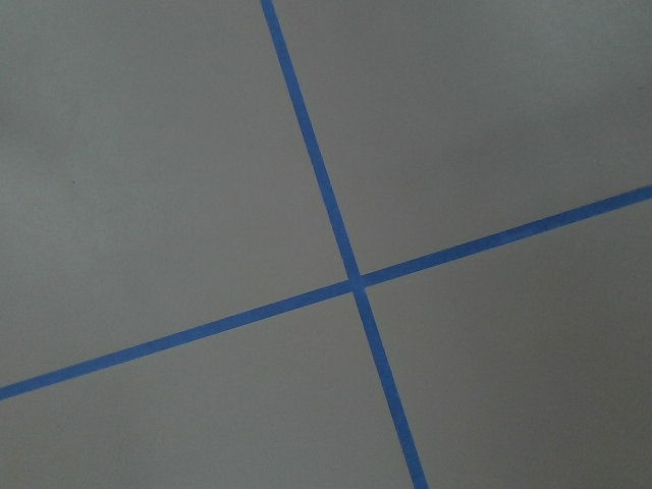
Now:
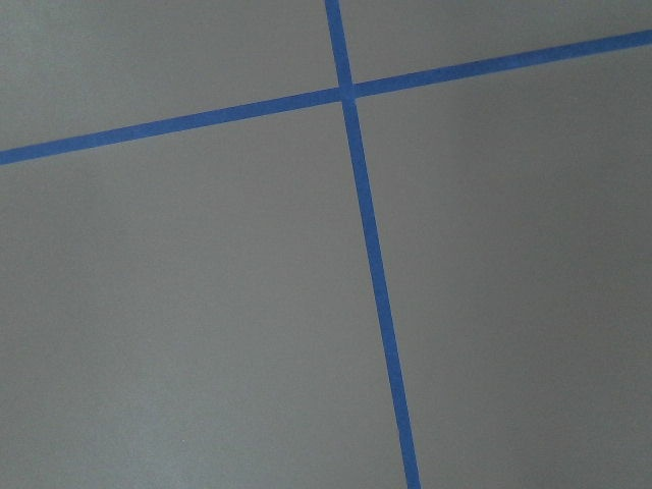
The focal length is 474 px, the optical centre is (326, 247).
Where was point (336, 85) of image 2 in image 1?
[345, 278]
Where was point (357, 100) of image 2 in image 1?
[366, 289]
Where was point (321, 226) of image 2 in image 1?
[349, 413]
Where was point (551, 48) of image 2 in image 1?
[541, 220]
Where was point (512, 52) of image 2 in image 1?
[505, 228]
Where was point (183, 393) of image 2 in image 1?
out of view
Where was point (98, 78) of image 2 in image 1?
[136, 297]
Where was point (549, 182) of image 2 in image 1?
[568, 345]
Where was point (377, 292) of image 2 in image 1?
[414, 478]
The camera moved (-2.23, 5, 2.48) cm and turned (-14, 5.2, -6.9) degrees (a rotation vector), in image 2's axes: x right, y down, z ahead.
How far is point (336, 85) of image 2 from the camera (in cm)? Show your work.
In image 1: (345, 278)
Lens distortion: small
Corrected for the turn = (345, 278) rotated by (14, -5.2, 6.9) degrees = (305, 161)
Disparity in y = 161 - 85 = 76 px
Pixels from centre = 161 - 247 = -86 px
Depth = (focal length × move down - pixels from centre × move ahead) / disparity = (474 × 5 - (-86) × 2.48) / 76 = (2370 - (-213.28)) / 76 = 2583.28 / 76 = 34.0 cm
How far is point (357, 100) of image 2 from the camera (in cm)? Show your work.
In image 1: (366, 289)
Lens distortion: small
Corrected for the turn = (366, 289) rotated by (14, -5.2, 6.9) degrees = (325, 175)
Disparity in y = 175 - 100 = 75 px
Pixels from centre = 175 - 247 = -72 px
Depth = (focal length × move down - pixels from centre × move ahead) / disparity = (474 × 5 - (-72) × 2.48) / 75 = (2370 - (-178.56)) / 75 = 2548.56 / 75 = 34.0 cm
